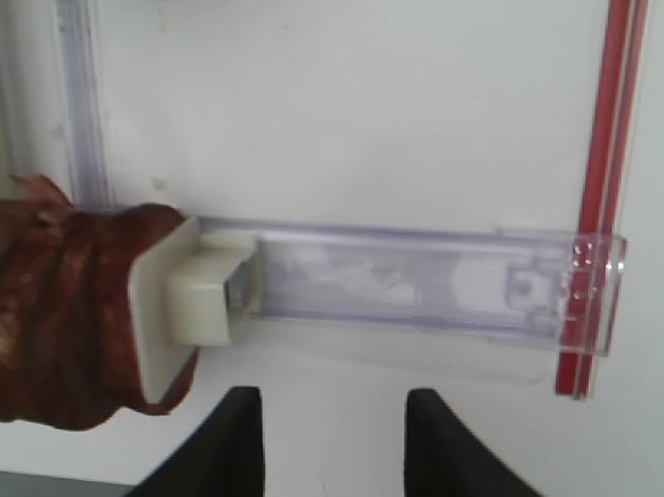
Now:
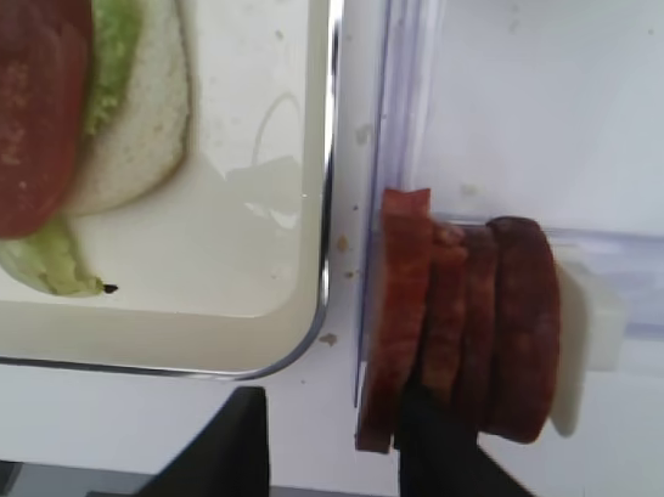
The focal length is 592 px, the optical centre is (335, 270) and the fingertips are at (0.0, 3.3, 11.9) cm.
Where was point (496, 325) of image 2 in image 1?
[86, 298]
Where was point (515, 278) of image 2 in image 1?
[107, 256]
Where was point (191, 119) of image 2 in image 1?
out of view
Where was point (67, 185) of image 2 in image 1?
out of view
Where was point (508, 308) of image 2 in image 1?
[97, 282]
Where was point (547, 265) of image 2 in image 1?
[142, 243]
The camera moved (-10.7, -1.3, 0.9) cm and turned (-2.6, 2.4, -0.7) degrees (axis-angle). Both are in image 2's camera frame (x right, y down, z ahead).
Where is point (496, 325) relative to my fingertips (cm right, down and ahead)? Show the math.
In image 1: (86, 298)
Lens distortion: small
With the camera's turn undone = (86, 298) rotated by (2.6, -2.4, 0.7) degrees = (56, 268)
Shift in x = 56 - 496 = -440 px
Pixels from centre = 56 - 335 = -279 px
Depth = (focal length * move right - pixels from centre * move ahead) / shift = (592 * (-10.7) - (-279) * 0.9) / (-440) = (-6334.4 - (-251.1)) / (-440) = -6083.3 / (-440) = 13.8 cm
Right of the camera = (x - centre x) * depth / focal length = (496 - 335) * 13.8 / 592 = 3.8 cm
Down from the camera = (y - centre y) * depth / focal length = (325 - 270) * 13.8 / 592 = 1.3 cm
Offset = (right, down, depth) - fingertips = (3.8, 1.3, 13.8) - (0.0, 3.3, 11.9) = (3.8, -2.0, 1.9) cm
Is that point where the fingertips would close? no
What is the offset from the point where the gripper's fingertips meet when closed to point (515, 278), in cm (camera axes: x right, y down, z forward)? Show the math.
In image 1: (107, 256)
Lens distortion: small
With the camera's turn undone = (107, 256) rotated by (2.6, -2.4, 0.7) degrees = (78, 226)
Shift in x = 78 - 515 = -437 px
Pixels from centre = 78 - 335 = -257 px
Depth = (focal length * move right - pixels from centre * move ahead) / shift = (592 * (-10.7) - (-257) * 0.9) / (-437) = (-6334.4 - (-231.3)) / (-437) = -6103.1 / (-437) = 14.0 cm
Right of the camera = (x - centre x) * depth / focal length = (515 - 335) * 14.0 / 592 = 4.3 cm
Down from the camera = (y - centre y) * depth / focal length = (278 - 270) * 14.0 / 592 = 0.2 cm
Offset = (right, down, depth) - fingertips = (4.3, 0.2, 14.0) - (0.0, 3.3, 11.9) = (4.3, -3.1, 2.1) cm
Is that point where the fingertips would close? no
